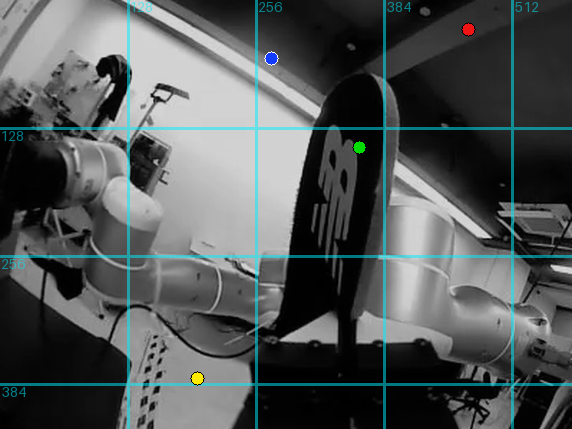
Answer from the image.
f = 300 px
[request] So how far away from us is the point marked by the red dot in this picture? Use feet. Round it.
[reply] 5 ft
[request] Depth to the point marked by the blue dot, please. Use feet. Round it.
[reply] 9 ft
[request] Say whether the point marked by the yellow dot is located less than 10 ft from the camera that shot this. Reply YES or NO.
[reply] YES
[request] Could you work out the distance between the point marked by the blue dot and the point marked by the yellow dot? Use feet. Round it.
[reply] 10 ft
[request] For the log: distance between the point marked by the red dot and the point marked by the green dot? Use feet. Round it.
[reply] 7 ft
